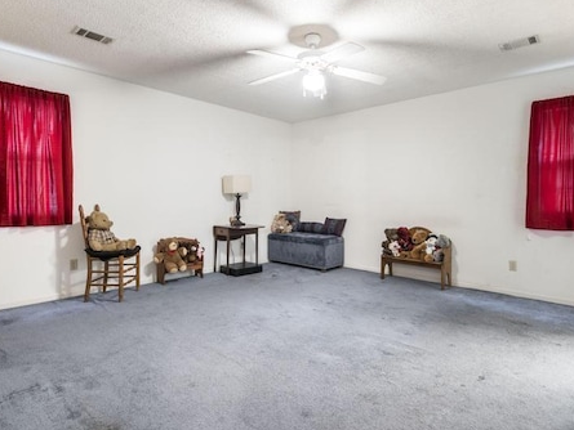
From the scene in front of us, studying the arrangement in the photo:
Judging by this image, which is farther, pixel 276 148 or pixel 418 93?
pixel 276 148

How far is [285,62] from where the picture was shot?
3802mm

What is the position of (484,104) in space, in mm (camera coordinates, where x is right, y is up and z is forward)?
(2449, 1367, 4337)

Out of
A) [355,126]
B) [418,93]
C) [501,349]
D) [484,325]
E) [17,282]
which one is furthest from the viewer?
[355,126]

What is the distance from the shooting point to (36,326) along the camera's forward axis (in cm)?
340

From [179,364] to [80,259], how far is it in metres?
2.52

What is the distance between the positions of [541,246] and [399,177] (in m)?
1.99

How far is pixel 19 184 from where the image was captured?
391 cm

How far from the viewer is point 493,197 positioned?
14.3ft

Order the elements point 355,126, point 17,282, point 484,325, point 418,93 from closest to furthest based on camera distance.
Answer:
point 484,325 < point 17,282 < point 418,93 < point 355,126

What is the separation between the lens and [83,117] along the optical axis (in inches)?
172

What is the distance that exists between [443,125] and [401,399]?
3.78 metres

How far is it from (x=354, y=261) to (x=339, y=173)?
1.47 meters

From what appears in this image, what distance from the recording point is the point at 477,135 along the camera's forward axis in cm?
443

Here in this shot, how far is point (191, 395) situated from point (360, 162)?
437cm

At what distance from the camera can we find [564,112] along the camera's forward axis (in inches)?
144

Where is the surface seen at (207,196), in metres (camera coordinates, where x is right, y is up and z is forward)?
(-1.17, 0.29, 5.61)

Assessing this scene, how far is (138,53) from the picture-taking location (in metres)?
3.67

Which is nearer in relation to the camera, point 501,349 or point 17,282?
point 501,349

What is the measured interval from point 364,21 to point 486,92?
2365 millimetres

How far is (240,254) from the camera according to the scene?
606cm

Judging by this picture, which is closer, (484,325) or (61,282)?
(484,325)

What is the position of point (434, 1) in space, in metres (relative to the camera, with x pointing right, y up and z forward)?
(1.06, 1.54, 2.51)
